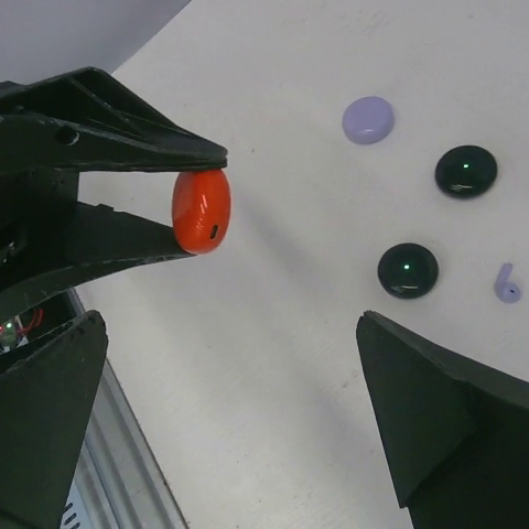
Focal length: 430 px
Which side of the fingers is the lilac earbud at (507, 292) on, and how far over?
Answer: Right: 21.3 cm
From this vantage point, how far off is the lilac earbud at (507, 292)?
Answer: ~33.2 cm
